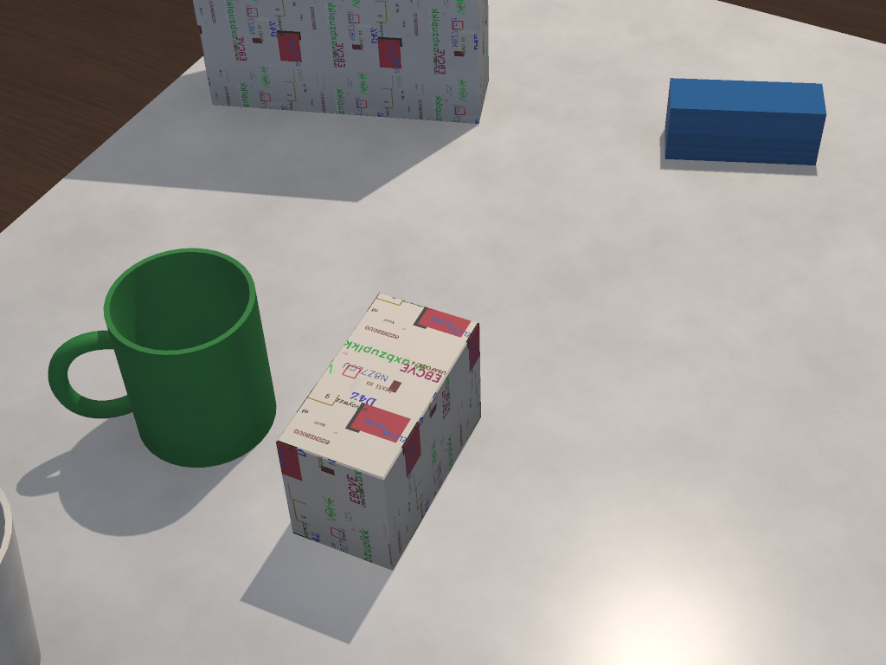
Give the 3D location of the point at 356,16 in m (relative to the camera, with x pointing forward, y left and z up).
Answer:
(0.886, 0.056, 0.206)

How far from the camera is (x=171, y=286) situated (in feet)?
2.414

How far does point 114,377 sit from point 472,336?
8.80 inches

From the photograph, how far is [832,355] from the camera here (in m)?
0.776

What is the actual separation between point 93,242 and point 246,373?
21.4cm

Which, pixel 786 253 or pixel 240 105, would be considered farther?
pixel 240 105

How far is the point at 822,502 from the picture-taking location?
0.705 m

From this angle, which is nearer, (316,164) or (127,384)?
(127,384)

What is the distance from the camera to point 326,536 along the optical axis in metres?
0.688

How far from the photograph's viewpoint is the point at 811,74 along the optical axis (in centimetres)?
96.3

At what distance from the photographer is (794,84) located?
88.6 centimetres

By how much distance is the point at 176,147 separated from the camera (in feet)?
3.042

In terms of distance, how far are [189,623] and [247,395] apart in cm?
12.1

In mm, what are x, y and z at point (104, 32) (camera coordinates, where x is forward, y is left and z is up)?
(2257, 562, 498)

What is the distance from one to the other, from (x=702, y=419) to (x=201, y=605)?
0.286 metres

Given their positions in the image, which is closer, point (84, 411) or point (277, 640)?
point (277, 640)

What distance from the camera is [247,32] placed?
909 mm

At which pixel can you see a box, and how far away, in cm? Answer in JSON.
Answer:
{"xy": [382, 429], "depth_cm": 65.0}
